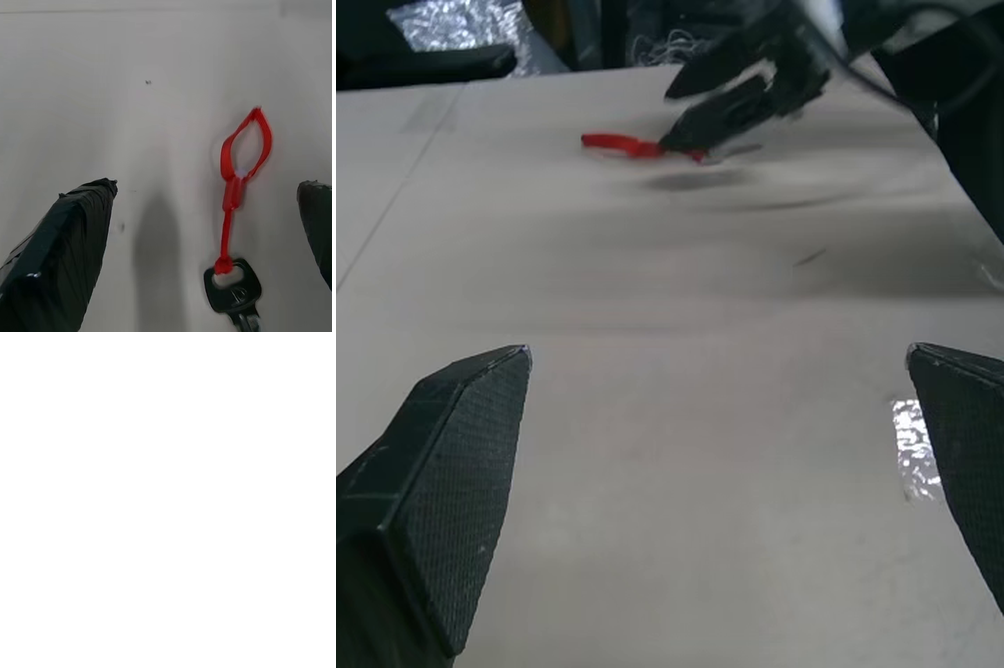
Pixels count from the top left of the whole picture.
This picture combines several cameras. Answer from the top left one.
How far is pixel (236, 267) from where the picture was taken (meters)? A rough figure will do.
Approximately 0.12 m.
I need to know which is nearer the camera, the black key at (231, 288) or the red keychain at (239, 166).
The black key.
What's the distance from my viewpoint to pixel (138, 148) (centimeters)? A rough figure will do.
Approximately 16 cm.
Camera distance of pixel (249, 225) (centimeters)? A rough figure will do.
Approximately 13 cm.
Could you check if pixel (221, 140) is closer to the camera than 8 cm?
No.
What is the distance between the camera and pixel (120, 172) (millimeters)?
Approximately 149 mm.
